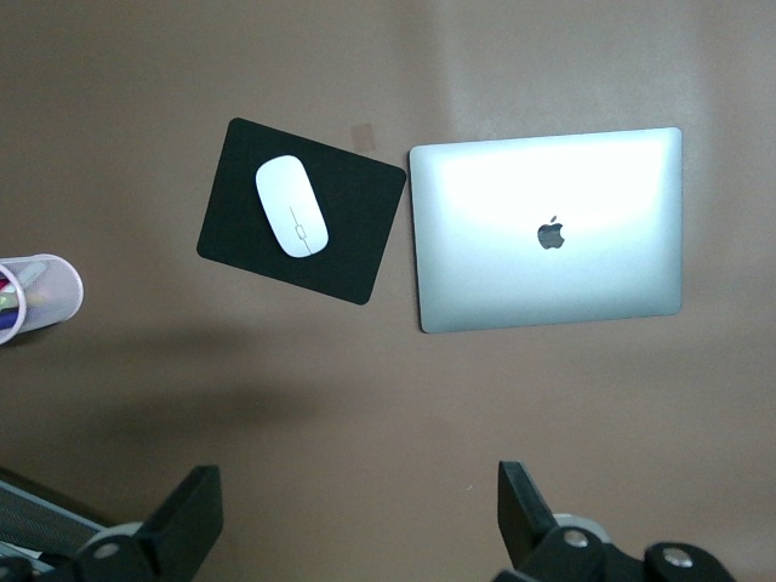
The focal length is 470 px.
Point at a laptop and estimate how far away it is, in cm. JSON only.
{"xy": [540, 230], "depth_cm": 52.9}
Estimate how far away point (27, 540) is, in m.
0.547
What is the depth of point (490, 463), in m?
0.574
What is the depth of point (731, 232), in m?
0.536
